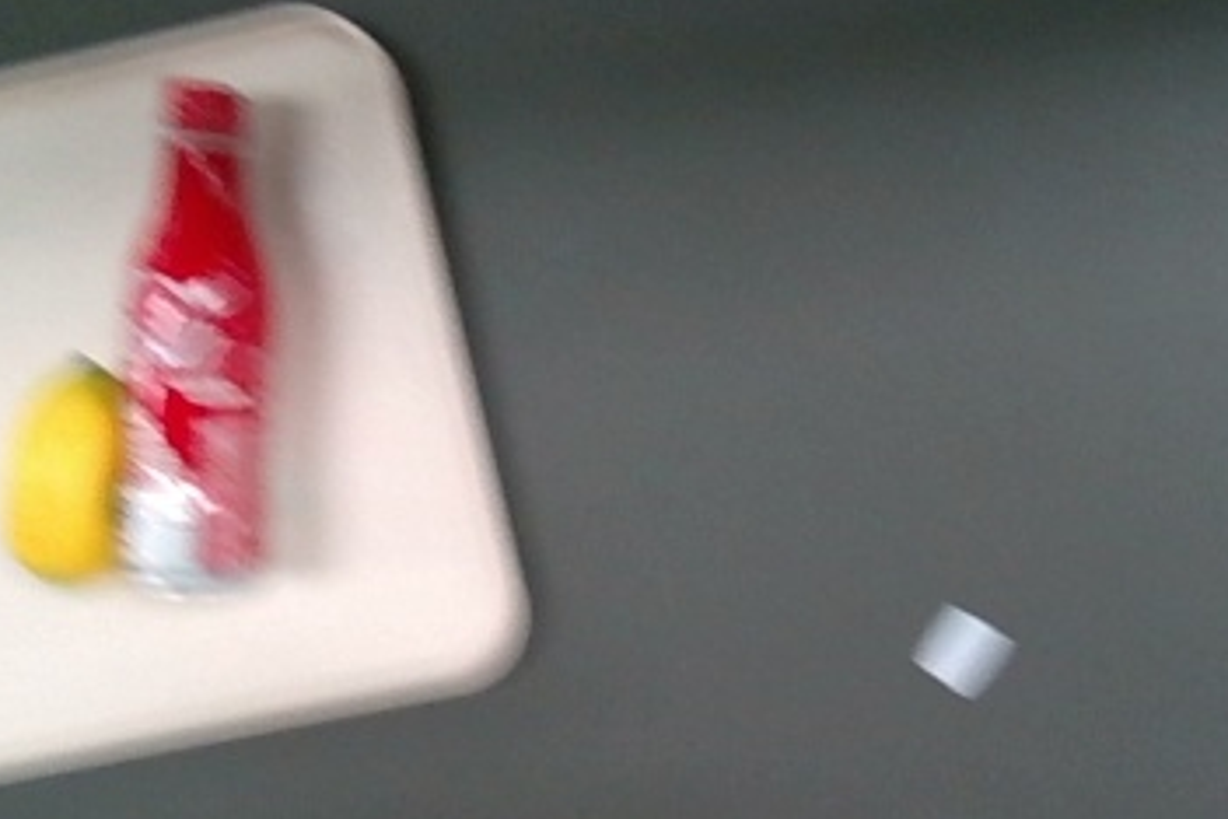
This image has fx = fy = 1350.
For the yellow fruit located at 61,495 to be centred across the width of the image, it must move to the right.
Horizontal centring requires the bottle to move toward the right.
